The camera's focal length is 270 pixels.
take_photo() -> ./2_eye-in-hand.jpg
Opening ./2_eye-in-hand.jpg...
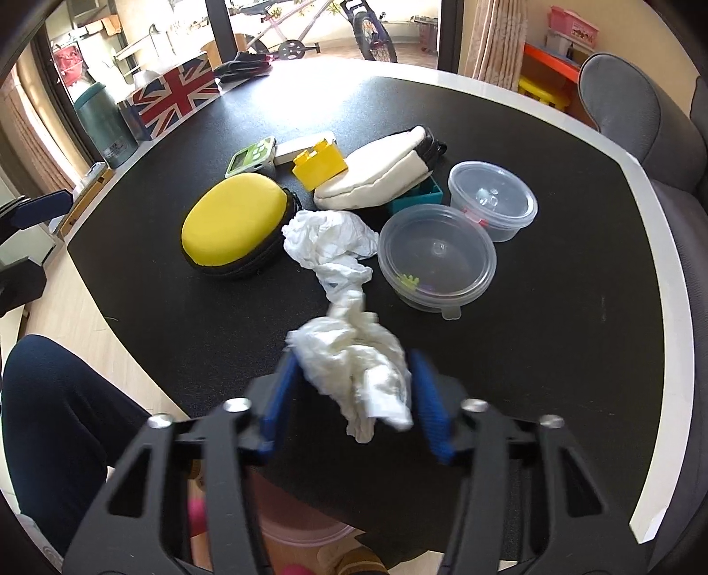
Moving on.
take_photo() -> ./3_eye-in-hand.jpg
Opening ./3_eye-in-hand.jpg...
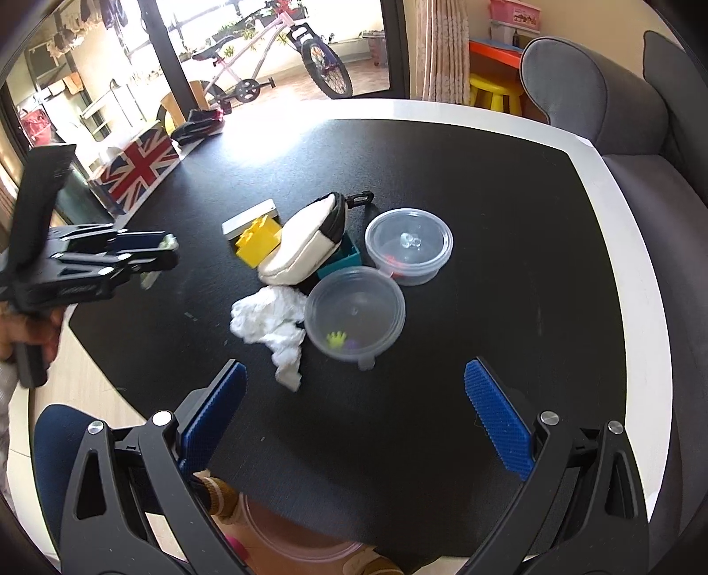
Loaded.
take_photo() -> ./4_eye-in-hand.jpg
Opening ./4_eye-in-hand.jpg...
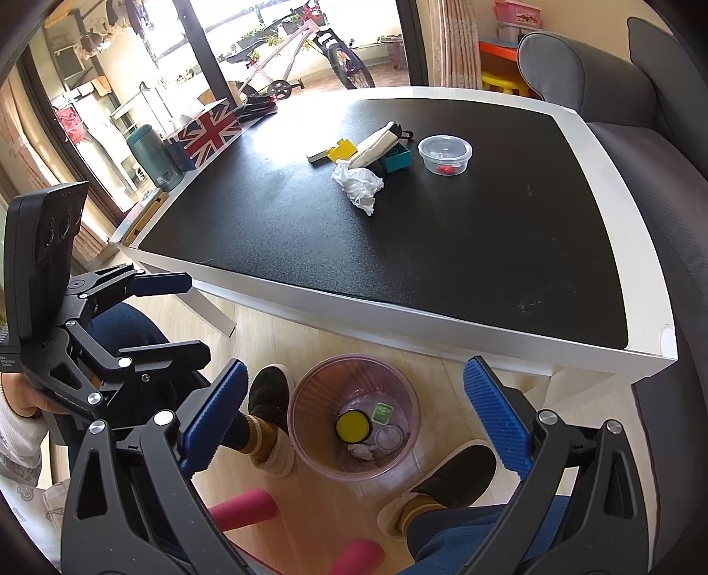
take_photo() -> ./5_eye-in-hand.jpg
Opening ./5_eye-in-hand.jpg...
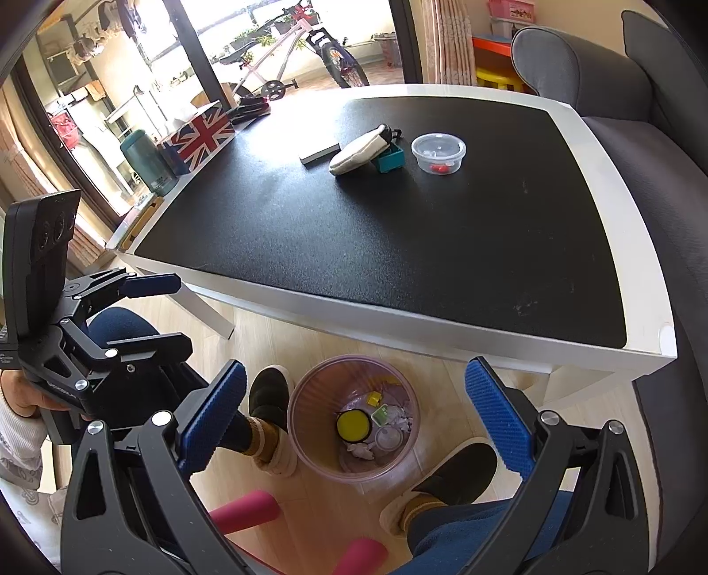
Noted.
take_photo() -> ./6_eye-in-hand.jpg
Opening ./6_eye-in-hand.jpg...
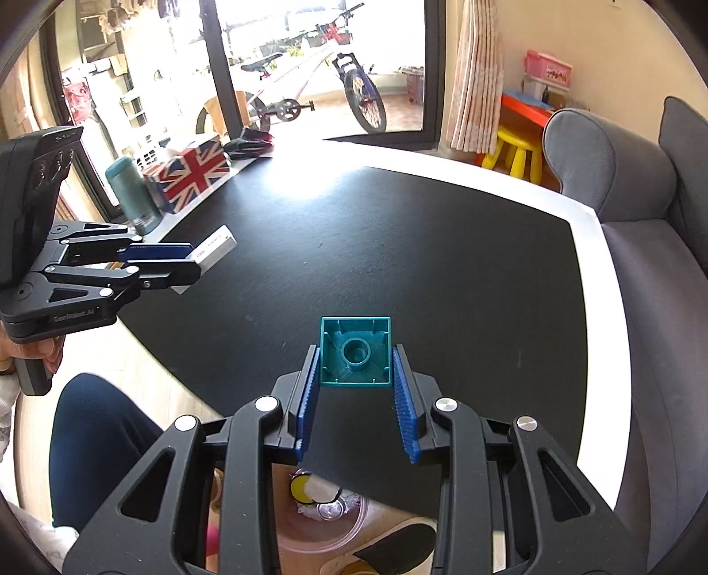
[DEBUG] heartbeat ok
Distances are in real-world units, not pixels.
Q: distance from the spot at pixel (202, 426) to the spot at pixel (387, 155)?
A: 533 mm
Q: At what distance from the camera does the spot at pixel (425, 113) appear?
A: 1268 mm
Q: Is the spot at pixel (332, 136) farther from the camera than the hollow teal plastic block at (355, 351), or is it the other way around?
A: the spot at pixel (332, 136)
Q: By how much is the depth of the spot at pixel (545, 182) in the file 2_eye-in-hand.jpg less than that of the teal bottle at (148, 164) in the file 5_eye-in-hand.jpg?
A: 201 mm
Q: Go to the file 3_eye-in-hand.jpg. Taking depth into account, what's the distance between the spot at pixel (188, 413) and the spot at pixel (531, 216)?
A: 282 mm
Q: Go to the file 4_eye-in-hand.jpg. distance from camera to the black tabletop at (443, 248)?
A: 216 mm
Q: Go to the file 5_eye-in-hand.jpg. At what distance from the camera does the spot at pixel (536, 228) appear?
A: 202 mm
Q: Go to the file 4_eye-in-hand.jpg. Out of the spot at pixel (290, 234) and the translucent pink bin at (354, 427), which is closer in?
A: the spot at pixel (290, 234)
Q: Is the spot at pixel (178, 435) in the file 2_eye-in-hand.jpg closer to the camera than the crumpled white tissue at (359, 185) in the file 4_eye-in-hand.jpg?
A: yes
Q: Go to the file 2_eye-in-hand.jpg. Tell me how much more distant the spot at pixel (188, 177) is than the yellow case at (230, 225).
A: 82 mm
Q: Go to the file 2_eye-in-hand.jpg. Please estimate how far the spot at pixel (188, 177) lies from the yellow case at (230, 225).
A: 150 mm
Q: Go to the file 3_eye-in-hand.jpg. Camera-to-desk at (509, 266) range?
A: 186 mm
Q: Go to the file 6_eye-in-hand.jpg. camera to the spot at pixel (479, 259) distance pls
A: 304 mm
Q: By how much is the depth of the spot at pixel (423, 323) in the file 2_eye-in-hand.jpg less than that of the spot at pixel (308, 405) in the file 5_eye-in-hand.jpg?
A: 316 mm
